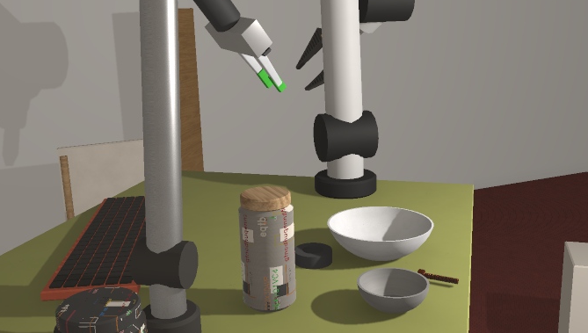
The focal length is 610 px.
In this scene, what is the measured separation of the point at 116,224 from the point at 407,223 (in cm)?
50.1

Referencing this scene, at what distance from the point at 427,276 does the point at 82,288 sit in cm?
47.1

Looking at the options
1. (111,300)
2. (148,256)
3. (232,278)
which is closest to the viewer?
(111,300)

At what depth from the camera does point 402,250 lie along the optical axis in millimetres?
883

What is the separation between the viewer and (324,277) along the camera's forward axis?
868 millimetres

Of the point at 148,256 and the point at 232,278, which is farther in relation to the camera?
the point at 232,278

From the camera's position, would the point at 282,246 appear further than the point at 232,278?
No

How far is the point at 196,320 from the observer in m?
0.697

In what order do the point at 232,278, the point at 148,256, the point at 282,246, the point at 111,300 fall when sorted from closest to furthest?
1. the point at 111,300
2. the point at 148,256
3. the point at 282,246
4. the point at 232,278

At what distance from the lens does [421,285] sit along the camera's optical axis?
2.573 ft

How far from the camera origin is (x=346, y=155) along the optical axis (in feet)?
4.017

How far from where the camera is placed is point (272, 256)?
74.7 cm

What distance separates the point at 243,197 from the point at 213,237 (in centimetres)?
30.6

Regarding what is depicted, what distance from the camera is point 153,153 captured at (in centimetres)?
65.6

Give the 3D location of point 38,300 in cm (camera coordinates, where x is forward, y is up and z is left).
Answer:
(81.9, -18.2, 34.8)

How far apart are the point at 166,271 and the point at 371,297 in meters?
0.250

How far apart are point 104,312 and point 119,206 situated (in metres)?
0.639

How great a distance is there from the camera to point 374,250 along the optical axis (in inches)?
34.62

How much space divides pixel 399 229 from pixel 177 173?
452 millimetres

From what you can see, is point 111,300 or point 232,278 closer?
point 111,300

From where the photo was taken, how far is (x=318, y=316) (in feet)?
2.483

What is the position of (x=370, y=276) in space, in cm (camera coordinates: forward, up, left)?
(80.6, -14.4, -10.0)

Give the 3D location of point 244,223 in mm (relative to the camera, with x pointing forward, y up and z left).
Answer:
(747, -70, 61)
